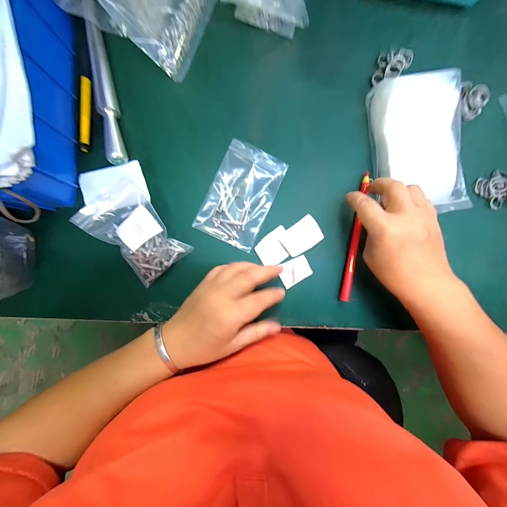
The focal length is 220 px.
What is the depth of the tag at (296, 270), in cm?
27.8
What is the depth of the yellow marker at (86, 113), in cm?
26.4
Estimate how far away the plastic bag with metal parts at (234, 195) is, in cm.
27.2
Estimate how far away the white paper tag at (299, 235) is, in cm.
27.9
